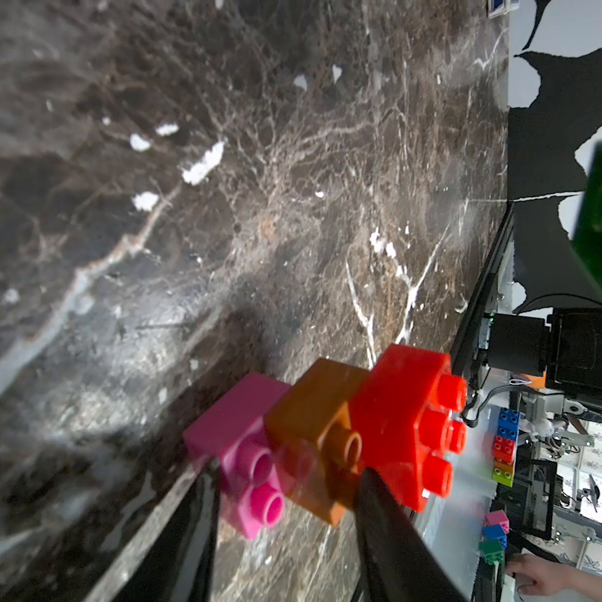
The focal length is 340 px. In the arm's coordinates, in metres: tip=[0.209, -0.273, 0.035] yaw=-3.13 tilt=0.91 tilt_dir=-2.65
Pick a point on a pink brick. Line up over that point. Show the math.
Pink brick: pixel (226, 435)
Going straight down, the gripper lands at: (280, 482)
Offset right in the picture: about -0.010 m
Offset up in the picture: about 0.013 m
Picture right, in the arm's axes = (cos(yaw), sin(yaw)) = (cos(-3.13), sin(-3.13)) = (-1.000, -0.012)
Picture up, in the arm's axes = (-sin(yaw), cos(yaw)) = (0.012, -1.000)
Move = offset right * picture right + offset up * picture up = -0.010 * (-1.000, -0.012) + 0.013 * (0.012, -1.000) = (0.010, -0.013) m
New position = tip + move = (0.209, -0.273) + (0.010, -0.013) = (0.219, -0.286) m
Distance to move = sqrt(0.010^2 + (-0.013)^2) = 0.016 m
Lined up before the move (within 0.02 m)? 0.016 < 0.02, so yes
